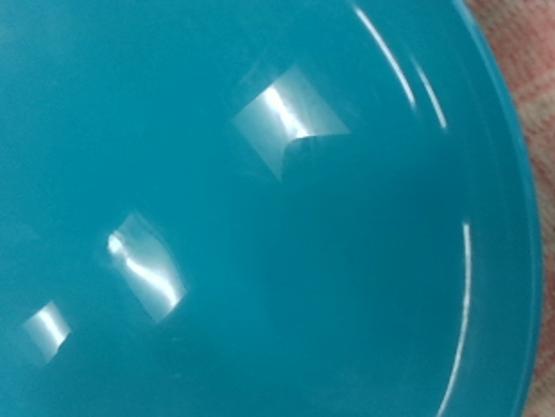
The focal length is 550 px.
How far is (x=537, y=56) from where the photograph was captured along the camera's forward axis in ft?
0.29

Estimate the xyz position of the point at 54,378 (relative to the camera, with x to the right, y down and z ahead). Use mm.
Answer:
(-56, 43, 140)

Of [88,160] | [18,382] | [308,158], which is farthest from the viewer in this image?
[18,382]

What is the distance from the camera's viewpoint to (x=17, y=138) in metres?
0.13

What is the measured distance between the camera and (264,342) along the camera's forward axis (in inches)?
4.44

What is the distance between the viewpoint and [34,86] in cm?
12.6

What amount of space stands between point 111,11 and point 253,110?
0.04 metres

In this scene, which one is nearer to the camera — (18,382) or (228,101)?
(228,101)

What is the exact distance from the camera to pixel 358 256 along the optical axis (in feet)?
0.33

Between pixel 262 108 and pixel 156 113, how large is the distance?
0.95 inches

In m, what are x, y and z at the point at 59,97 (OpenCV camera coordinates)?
(-0.048, -0.025, 0.123)

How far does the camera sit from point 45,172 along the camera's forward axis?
0.13 metres

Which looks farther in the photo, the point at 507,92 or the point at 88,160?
the point at 88,160

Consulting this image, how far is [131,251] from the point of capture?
4.84 inches

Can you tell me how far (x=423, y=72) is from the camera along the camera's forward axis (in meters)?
0.09

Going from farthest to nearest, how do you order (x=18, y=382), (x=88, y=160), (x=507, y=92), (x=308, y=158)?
(x=18, y=382), (x=88, y=160), (x=308, y=158), (x=507, y=92)

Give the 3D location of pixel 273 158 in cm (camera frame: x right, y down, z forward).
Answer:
(-0.1, -1.0, 10.5)

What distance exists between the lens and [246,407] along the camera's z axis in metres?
0.12

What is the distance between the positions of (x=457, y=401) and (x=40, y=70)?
11.0cm

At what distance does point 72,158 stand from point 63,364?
52mm

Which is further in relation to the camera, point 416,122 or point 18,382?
point 18,382

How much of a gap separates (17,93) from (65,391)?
0.07m
